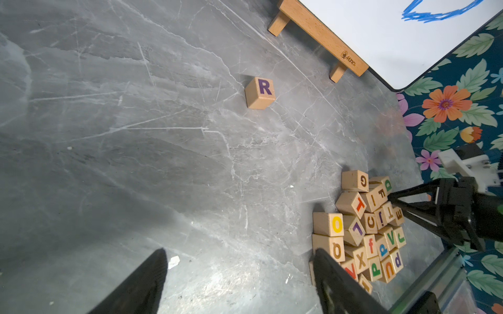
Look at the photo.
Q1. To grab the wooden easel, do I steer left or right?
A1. right

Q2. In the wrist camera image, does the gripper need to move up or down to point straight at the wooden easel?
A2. up

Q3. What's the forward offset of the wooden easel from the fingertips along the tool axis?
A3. 271 millimeters

